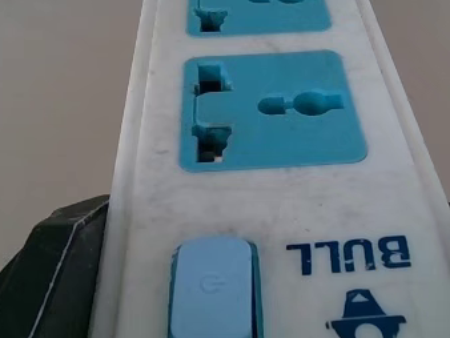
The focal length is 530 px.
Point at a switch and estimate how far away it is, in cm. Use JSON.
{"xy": [209, 301], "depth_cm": 7.1}
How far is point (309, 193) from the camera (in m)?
0.087
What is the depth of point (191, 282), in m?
0.073
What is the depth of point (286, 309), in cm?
7.3
